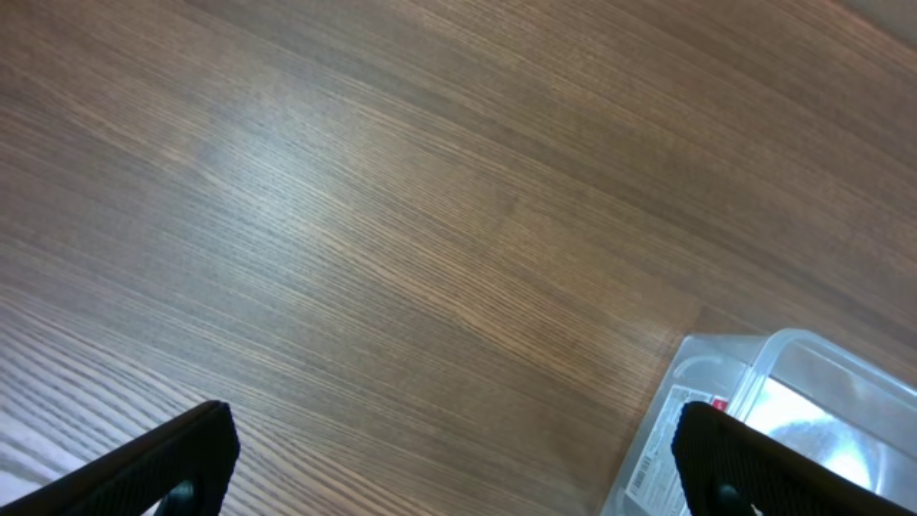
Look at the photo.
viewer distance to the container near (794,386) ... 356 millimeters
left or right from the fingertips to the container ... Right
